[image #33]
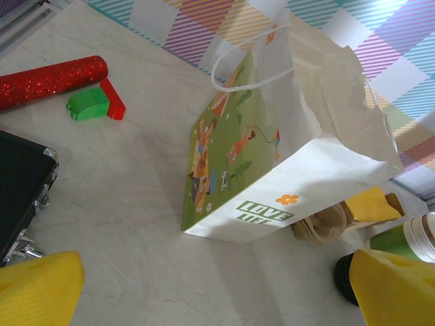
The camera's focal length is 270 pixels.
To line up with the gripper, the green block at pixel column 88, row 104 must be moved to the right in this image.
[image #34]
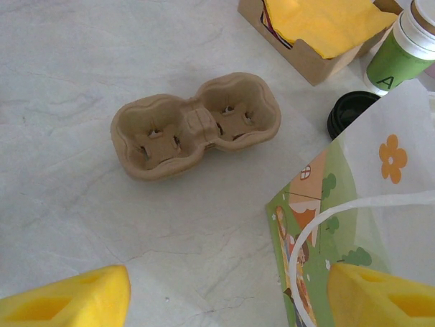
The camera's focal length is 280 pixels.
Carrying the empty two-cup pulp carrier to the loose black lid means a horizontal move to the right in the frame.
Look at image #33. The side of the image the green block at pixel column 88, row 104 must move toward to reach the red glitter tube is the left.
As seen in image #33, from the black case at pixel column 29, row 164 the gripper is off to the right.
